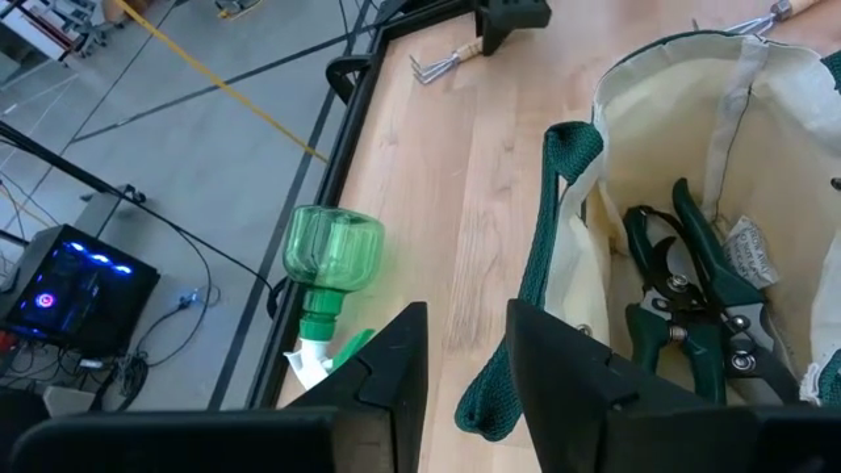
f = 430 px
1. Looking down the gripper's axis, how far ahead of the tips is the black pruning shears located at x=697, y=296, in centimetres?
13 cm
2. To grab the black pruning shears located at x=697, y=296, do I steer left or right?
Right
3. Quick one: fingertip distance to the dark loop handle located at x=538, y=263, in centimetres?
8 cm
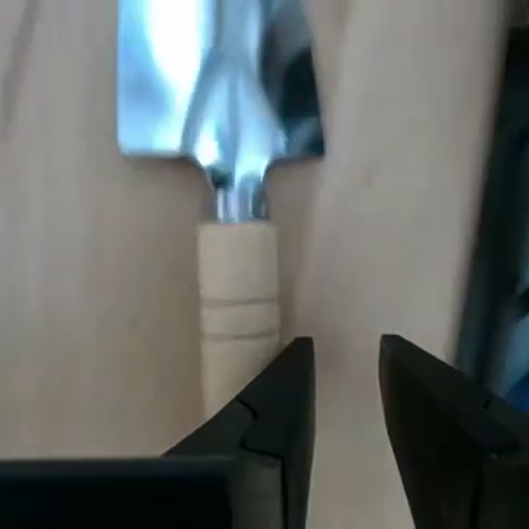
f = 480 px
4. Looking down the gripper's axis, how far ahead of the tips is the silver trowel located at x=221, y=162, in centimetres?
1 cm
5. To grab the silver trowel located at x=221, y=162, do I steer left or right?
Left
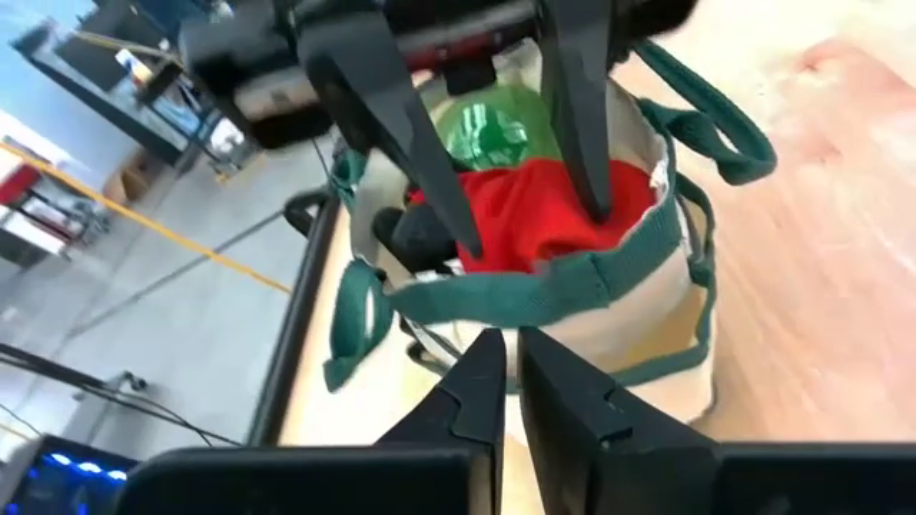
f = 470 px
6. Looking down the gripper's axis, how far ahead of the tips is the red glove located at x=537, y=215, in centimetres?
5 cm
7. To grab the red glove located at x=537, y=215, do I steer left or right?
Right
